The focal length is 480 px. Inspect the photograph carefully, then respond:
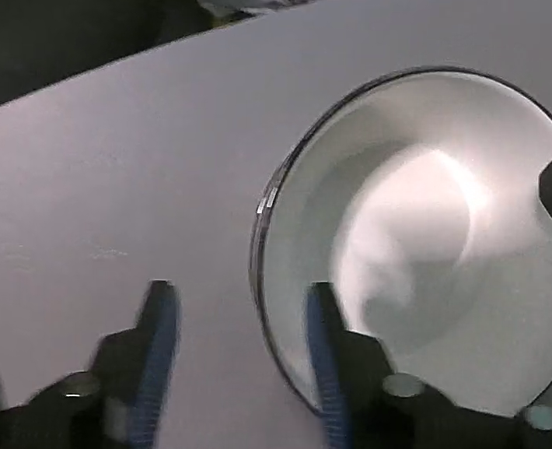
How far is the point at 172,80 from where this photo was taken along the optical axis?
21.0 centimetres

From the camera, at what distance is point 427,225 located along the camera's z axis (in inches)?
6.54

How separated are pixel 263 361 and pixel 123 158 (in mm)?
115

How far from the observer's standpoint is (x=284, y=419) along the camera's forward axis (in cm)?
22.3

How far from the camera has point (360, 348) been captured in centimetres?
9.6

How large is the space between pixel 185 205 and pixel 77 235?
0.053 meters

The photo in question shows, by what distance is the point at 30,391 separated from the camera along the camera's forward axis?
208 millimetres

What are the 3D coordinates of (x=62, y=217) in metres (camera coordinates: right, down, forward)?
(-0.099, -0.002, 0.207)

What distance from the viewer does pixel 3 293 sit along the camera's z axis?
20.5 centimetres

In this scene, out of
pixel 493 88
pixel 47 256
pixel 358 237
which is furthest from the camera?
pixel 47 256

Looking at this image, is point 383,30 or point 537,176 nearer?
point 537,176

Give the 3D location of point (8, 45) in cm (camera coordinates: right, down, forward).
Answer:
(-27.2, -17.7, 40.5)

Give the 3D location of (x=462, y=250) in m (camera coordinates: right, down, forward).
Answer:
(0.069, 0.011, 0.167)

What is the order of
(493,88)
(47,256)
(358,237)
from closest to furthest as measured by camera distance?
(493,88), (358,237), (47,256)

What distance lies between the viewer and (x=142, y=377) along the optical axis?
0.276 ft

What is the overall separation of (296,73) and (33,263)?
15.5 centimetres

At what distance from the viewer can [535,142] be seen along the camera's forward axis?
13.6cm

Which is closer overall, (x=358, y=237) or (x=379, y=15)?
(x=358, y=237)

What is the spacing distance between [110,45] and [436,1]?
0.331 metres

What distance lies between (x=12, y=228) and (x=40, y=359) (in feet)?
0.218

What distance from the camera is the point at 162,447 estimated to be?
217mm

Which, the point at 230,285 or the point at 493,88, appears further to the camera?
the point at 230,285

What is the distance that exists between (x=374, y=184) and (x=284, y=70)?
84mm
